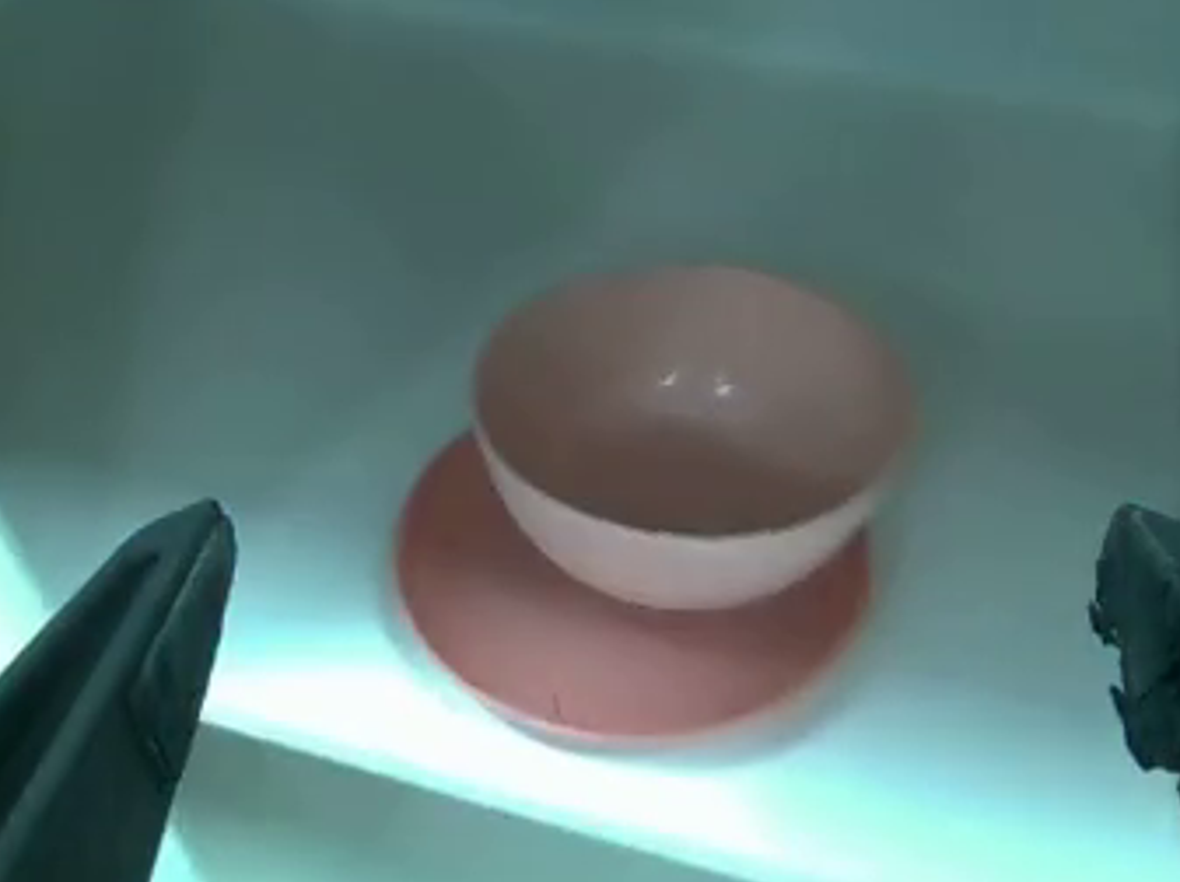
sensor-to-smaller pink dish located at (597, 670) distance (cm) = 38.1
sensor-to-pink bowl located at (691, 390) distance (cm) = 42.5
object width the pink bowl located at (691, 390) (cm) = 14.2
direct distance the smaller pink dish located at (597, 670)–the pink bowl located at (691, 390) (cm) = 11.5
